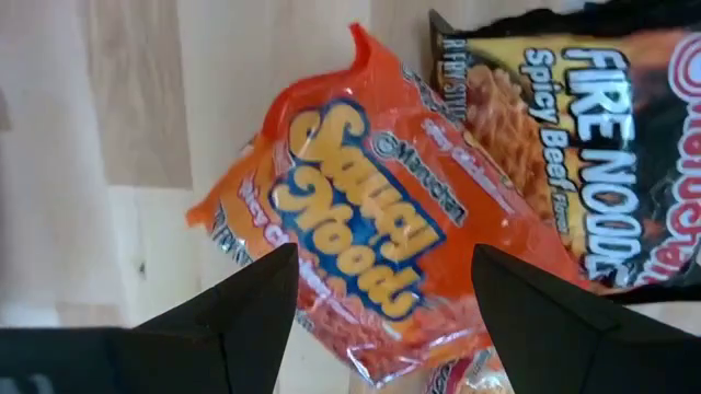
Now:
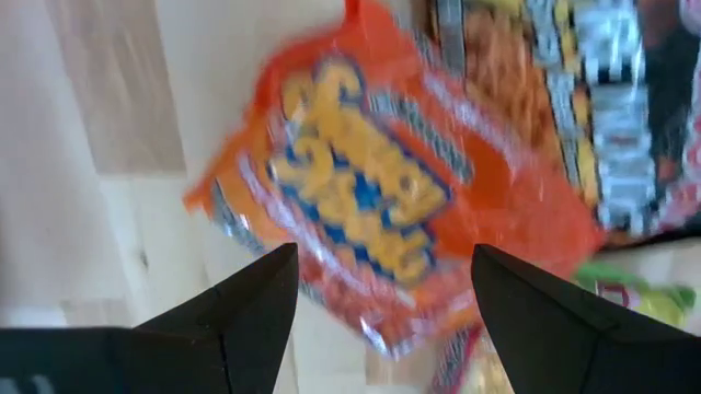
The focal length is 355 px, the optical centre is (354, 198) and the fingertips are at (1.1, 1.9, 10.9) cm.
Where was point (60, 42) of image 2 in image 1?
[88, 57]
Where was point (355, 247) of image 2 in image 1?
[346, 278]
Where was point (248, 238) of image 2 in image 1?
[244, 257]
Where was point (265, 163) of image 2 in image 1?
[267, 190]
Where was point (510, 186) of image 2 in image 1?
[501, 233]
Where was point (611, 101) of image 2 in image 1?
[601, 161]
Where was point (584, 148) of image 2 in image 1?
[573, 202]
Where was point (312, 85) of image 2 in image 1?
[319, 122]
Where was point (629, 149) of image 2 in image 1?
[616, 208]
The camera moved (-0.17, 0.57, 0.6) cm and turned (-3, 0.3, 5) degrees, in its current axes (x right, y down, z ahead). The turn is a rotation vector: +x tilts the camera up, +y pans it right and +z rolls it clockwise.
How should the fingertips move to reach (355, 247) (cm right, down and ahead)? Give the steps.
In image 1: (346, 278)
Lens distortion: small
Without the rotation = (346, 278) rotated by (3, -0.3, -5) degrees = (350, 259)
Shift in y = 259 - 247 = 12 px
Pixels from centre = 259 - 198 = 61 px
Depth = (focal length · move down - pixels from centre · move ahead) / shift = (355 · 0.57 - 61 · 0.6) / 12 = (202.35 - 36.6) / 12 = 165.75 / 12 = 13.8 cm
Right of the camera = (x - centre x) · depth / focal length = (355 - 354) · 13.8 / 355 = 0.0 cm
Down from the camera = (y - centre y) · depth / focal length = (247 - 198) · 13.8 / 355 = 1.9 cm
From the fingertips = (right, down, depth) - fingertips = (0.0, 1.9, 13.8) - (1.1, 1.9, 10.9) = (-1.1, 0.0, 2.9) cm
Between the fingers? no
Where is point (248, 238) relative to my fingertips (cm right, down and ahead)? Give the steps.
In image 1: (244, 257)
Lens distortion: small
Without the rotation = (244, 257) rotated by (3, -0.3, -5) degrees = (248, 247)
Shift in y = 247 - 238 = 9 px, too small to triangulate
Depth ≈ 14.7 cm
Right of the camera = (x - centre x) · depth / focal length = (248 - 354) · 14.7 / 355 = -4.4 cm
Down from the camera = (y - centre y) · depth / focal length = (238 - 198) · 14.7 / 355 = 1.7 cm
From the fingertips = (right, down, depth) - fingertips = (-4.4, 1.7, 14.7) - (1.1, 1.9, 10.9) = (-5.5, -0.2, 3.8) cm
Between the fingers? no
